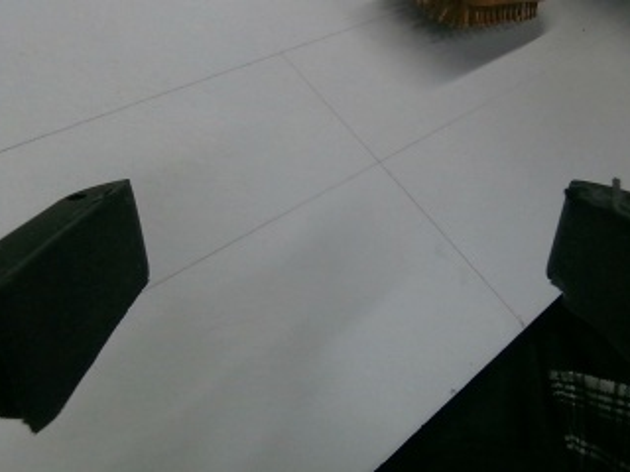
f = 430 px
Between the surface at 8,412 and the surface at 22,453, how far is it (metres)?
0.109
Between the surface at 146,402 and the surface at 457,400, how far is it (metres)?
0.124
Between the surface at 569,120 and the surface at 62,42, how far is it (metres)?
0.304
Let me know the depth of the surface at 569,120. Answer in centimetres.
27.2
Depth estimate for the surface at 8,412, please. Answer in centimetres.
6.0
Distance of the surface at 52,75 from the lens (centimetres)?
21.7
